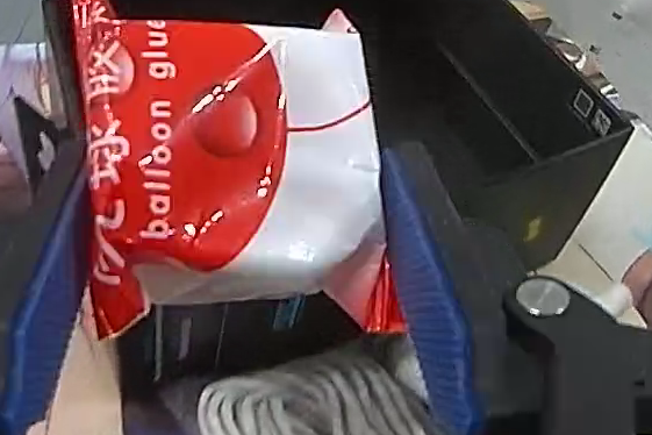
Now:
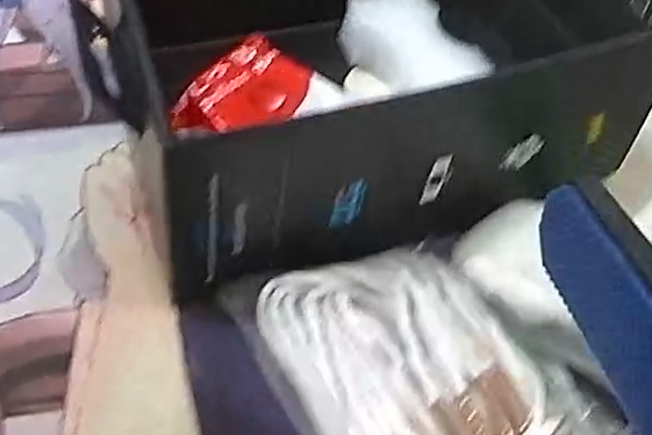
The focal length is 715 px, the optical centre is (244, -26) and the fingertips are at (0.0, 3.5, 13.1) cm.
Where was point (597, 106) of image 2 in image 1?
[536, 208]
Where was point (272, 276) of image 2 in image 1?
[212, 380]
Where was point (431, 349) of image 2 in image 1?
out of view
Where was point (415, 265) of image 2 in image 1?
[347, 370]
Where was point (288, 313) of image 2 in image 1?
[226, 417]
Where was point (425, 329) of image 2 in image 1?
out of view
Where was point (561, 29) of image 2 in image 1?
[505, 125]
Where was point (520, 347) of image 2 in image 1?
out of view
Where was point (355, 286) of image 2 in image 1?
[290, 391]
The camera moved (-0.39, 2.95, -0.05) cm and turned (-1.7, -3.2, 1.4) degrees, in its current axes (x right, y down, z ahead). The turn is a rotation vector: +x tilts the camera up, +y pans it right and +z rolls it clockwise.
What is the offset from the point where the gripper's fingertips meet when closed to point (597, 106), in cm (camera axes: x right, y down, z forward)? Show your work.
Match in image 1: (536, 208)
Lens distortion: too large to triangulate
Estimated depth ≈ 21.1 cm
Right of the camera ≈ 11.6 cm
Down from the camera ≈ 4.3 cm
From the fingertips = (right, down, depth) - fingertips = (11.6, 4.3, 21.1) - (0.0, 3.5, 13.1) = (11.6, 0.8, 8.0) cm
Between the fingers? no
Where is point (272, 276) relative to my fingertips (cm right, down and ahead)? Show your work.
Match in image 1: (212, 380)
Lens distortion: too large to triangulate
Estimated depth ≈ 19.6 cm
Right of the camera ≈ 0.8 cm
Down from the camera ≈ 8.8 cm
From the fingertips = (right, down, depth) - fingertips = (0.8, 8.8, 19.6) - (0.0, 3.5, 13.1) = (0.8, 5.3, 6.5) cm
Between the fingers? no
